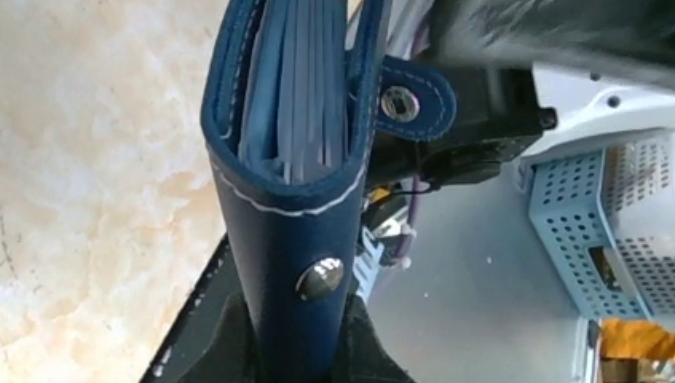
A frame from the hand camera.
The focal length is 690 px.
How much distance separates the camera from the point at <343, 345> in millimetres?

Roughly 107 millimeters

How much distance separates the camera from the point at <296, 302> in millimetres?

Roughly 88 millimeters

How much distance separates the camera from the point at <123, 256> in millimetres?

Roughly 346 millimeters

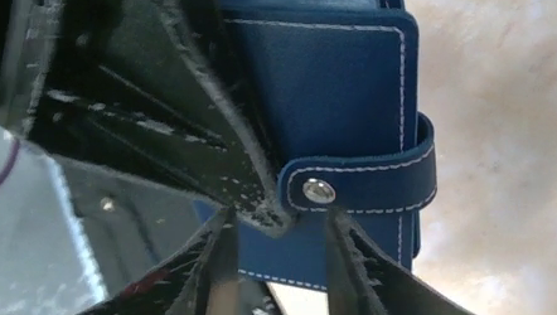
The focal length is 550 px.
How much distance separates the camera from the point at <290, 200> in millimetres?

Roughly 155 millimeters

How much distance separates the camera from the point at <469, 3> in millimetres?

Roughly 234 millimeters

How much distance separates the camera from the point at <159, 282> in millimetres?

Roughly 93 millimeters

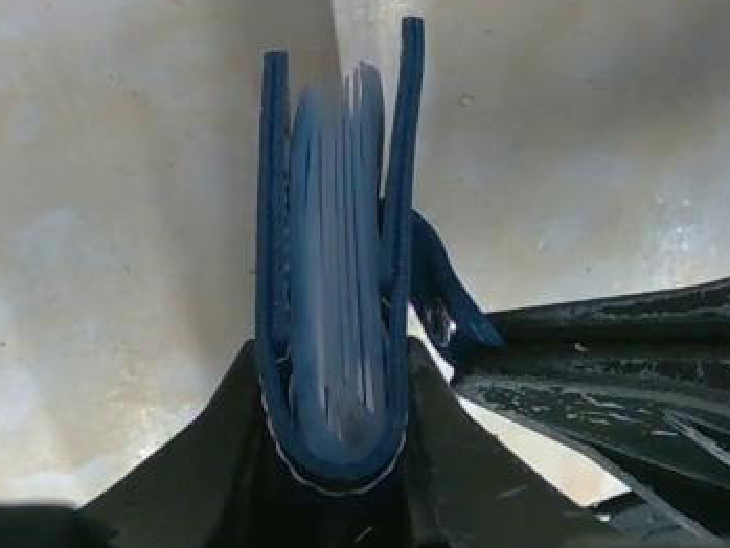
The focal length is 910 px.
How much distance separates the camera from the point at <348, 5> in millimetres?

Roughly 156 millimeters

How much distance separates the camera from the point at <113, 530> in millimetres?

Roughly 73 millimeters

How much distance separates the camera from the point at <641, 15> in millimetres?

Roughly 178 millimeters

